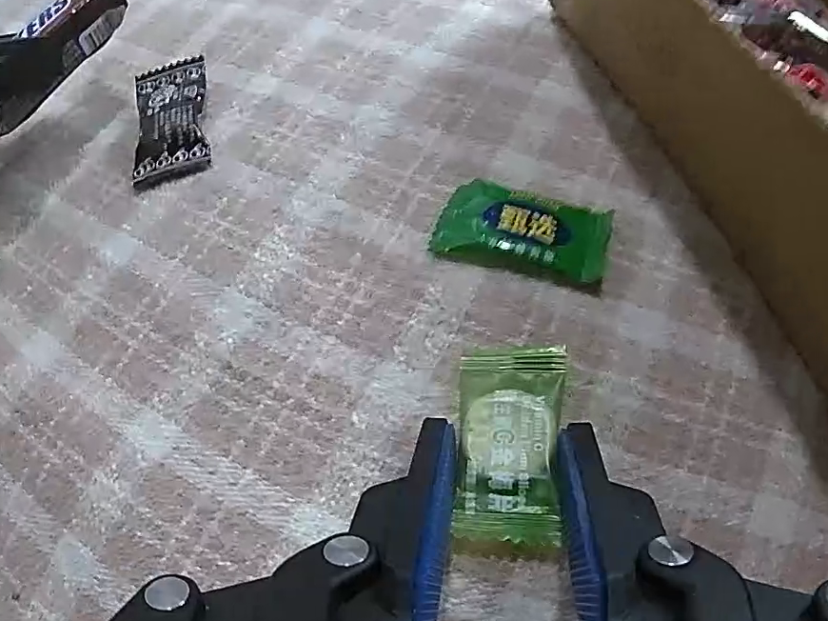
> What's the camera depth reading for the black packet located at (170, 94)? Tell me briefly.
Depth: 0.169 metres.
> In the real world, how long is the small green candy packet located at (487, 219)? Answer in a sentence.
I'd guess 0.045 metres.
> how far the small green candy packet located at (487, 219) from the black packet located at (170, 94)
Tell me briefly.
~0.120 metres
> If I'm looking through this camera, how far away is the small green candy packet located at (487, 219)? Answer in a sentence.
It's about 0.154 metres away.
